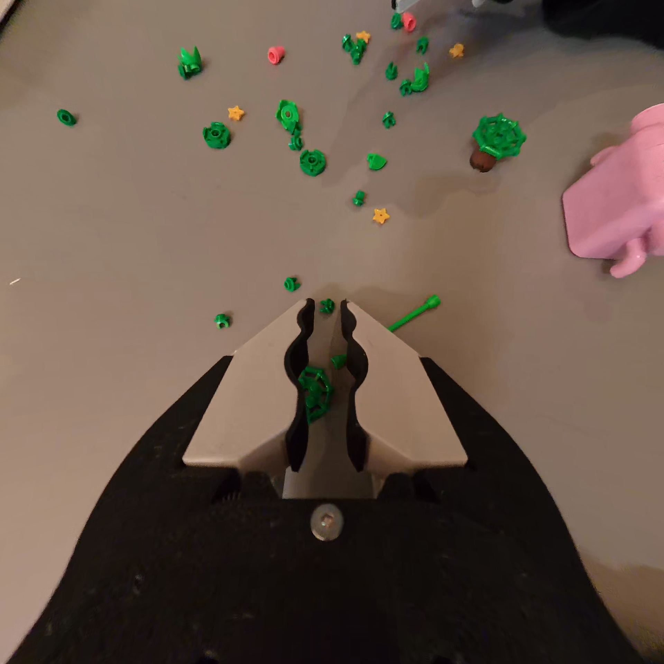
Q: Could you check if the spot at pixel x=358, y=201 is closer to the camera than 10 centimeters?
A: No.
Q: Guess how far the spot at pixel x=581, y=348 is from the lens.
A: Around 15.7 centimeters.
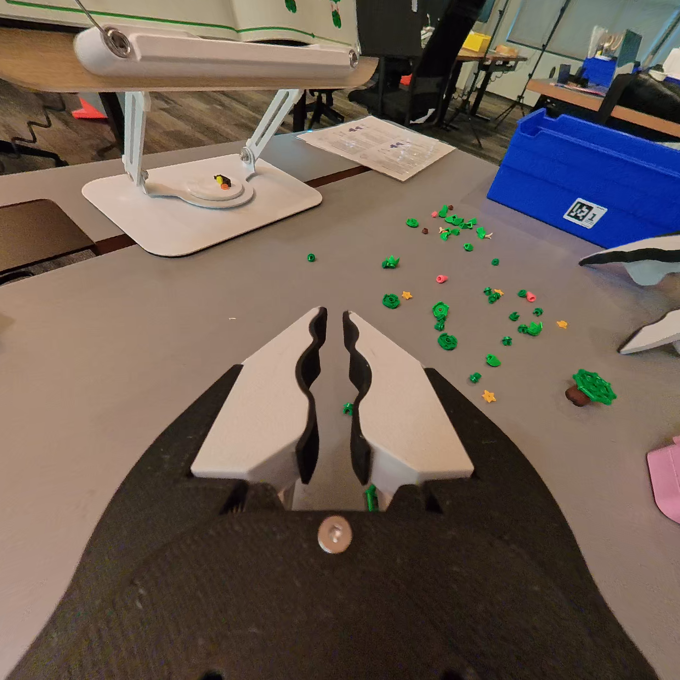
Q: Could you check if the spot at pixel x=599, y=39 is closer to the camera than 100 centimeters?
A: No.
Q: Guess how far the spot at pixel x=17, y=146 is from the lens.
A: Around 141.3 centimeters.
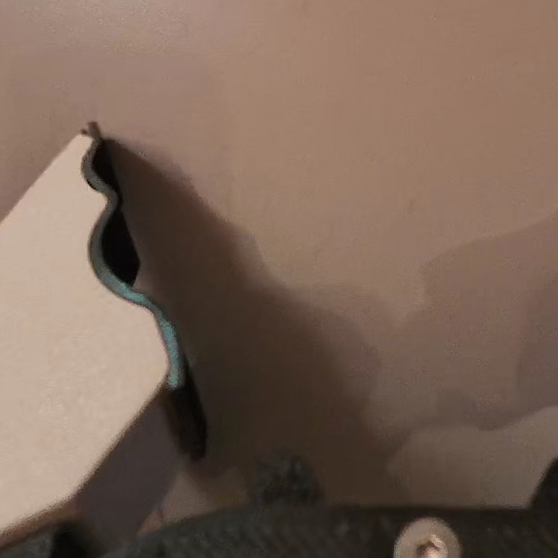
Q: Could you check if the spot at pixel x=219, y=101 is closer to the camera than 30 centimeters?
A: Yes.
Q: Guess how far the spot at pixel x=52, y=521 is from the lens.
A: Around 7.0 centimeters.
